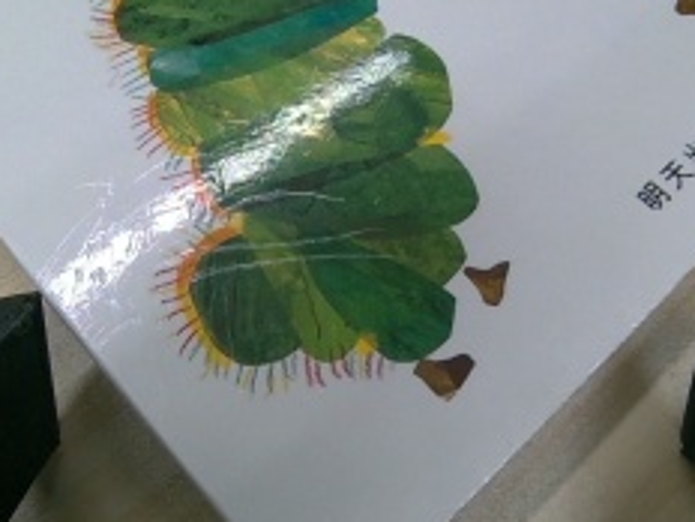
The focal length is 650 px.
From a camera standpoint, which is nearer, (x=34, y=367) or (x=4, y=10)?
(x=34, y=367)

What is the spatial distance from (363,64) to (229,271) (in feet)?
0.129

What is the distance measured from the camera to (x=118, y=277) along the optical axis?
0.085 meters

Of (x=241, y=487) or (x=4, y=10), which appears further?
(x=4, y=10)

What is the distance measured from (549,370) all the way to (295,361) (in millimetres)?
34

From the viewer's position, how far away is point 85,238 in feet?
0.281

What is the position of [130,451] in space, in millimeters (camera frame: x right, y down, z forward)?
(-33, 29, 95)

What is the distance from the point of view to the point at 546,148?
9.9 cm

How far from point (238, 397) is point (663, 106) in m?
0.078

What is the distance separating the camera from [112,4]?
10.2 cm

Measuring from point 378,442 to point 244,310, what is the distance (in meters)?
0.025

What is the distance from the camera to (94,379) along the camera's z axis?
0.309ft

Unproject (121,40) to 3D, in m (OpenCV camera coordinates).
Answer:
(-0.035, -0.034, 0.099)

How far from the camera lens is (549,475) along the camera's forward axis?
0.097 metres

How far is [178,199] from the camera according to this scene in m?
0.091

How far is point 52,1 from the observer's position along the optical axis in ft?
0.329

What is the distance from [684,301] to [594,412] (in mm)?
21

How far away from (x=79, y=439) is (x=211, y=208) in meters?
0.041

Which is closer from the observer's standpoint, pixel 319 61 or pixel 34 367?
pixel 34 367

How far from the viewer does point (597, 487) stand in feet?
0.318

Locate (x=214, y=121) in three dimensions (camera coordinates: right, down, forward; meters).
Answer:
(-0.020, -0.020, 0.096)
